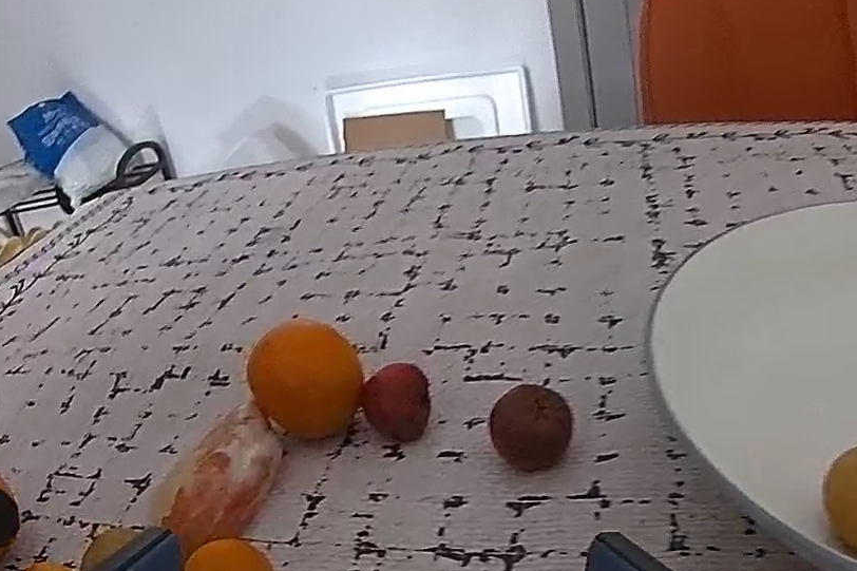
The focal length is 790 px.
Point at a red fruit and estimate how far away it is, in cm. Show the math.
Position in the image: (397, 400)
Edges: (395, 363), (395, 443)
Apparent size = 443 - 363 = 80 px
Physical size ~ 2.6 cm
Distance = focal length * physical size / apparent size = 790 * 2.6 / 80 = 25.7 cm
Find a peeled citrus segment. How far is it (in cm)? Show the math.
Position in the image: (220, 474)
Edges: (191, 455), (258, 511)
Apparent size = sqrt((258 - 191)**2 + (511 - 455)**2) = 87 px
Physical size ~ 2.7 cm
Distance = focal length * physical size / apparent size = 790 * 2.7 / 87 = 24.5 cm
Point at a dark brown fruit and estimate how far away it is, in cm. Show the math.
Position in the image: (531, 426)
Edges: (501, 397), (563, 459)
Apparent size = sqrt((563 - 501)**2 + (459 - 397)**2) = 88 px
Physical size ~ 2.6 cm
Distance = focal length * physical size / apparent size = 790 * 2.6 / 88 = 23.3 cm
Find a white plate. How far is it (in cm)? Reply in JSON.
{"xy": [782, 310], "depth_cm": 24.7}
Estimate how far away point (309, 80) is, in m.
1.796
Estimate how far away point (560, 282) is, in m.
0.326
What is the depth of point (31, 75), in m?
1.953
